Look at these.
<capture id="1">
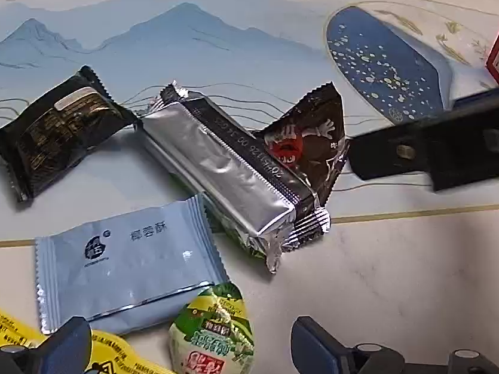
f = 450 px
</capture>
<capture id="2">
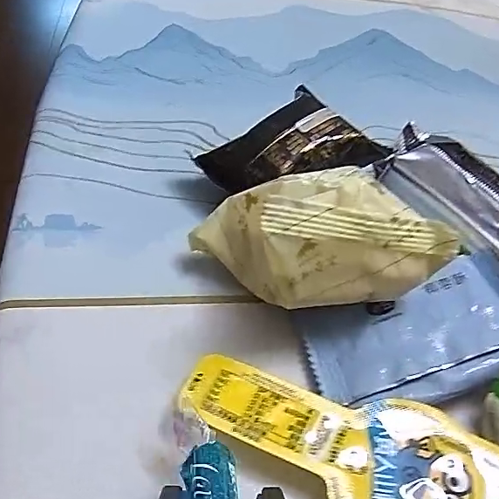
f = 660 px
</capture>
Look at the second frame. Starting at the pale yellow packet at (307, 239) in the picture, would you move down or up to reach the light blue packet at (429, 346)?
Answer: down
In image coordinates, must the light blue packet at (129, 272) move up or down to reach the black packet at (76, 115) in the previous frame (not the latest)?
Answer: up
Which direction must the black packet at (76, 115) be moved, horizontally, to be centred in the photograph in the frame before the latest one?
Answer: right
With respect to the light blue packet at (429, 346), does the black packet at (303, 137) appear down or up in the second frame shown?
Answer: up
